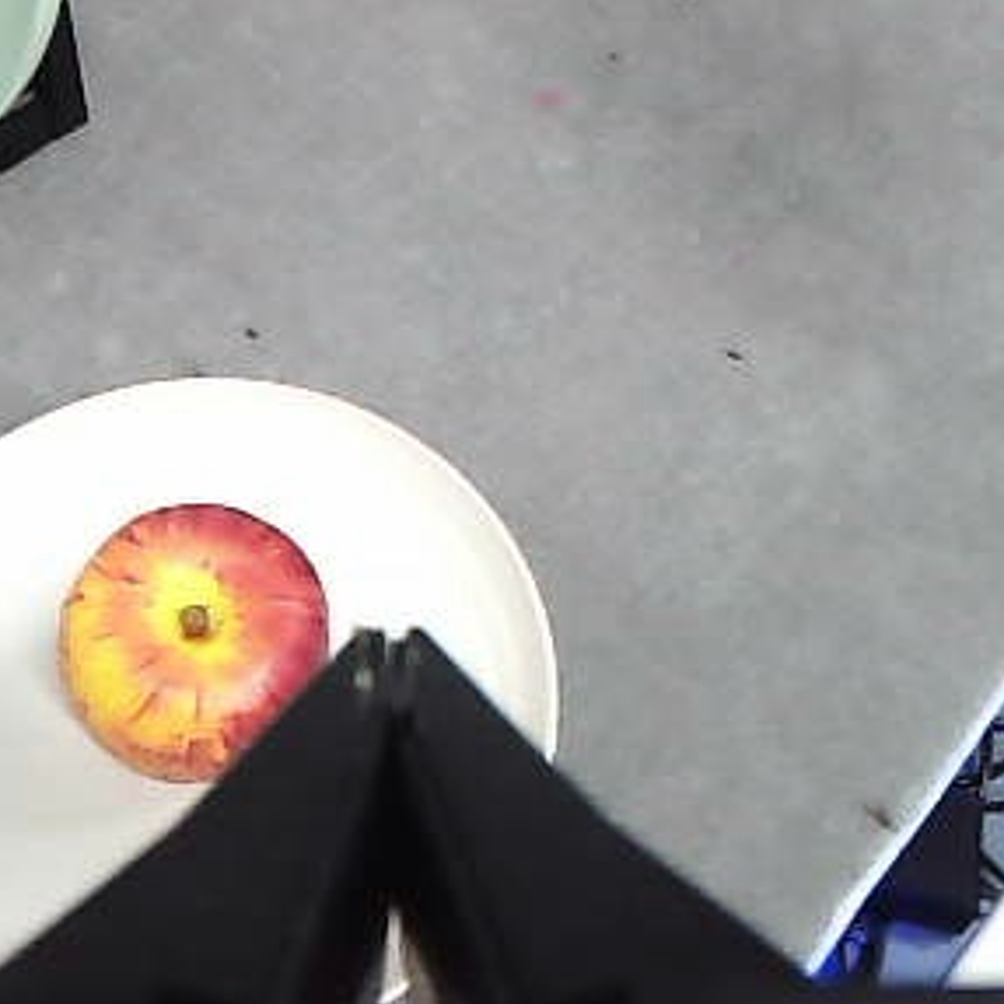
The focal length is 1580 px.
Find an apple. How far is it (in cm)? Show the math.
Pixel: (197, 610)
Edge pixels: (90, 730), (283, 537)
Apparent span = sqrt((283 - 90)^2 + (730 - 537)^2) = 273 px
Actual span: about 7.4 cm
Depth = focal length * actual span / apparent span = 1580 * 7.4 / 273 = 42.8 cm
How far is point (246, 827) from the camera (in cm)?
9.5
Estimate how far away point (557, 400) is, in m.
0.53
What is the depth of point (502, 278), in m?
0.56
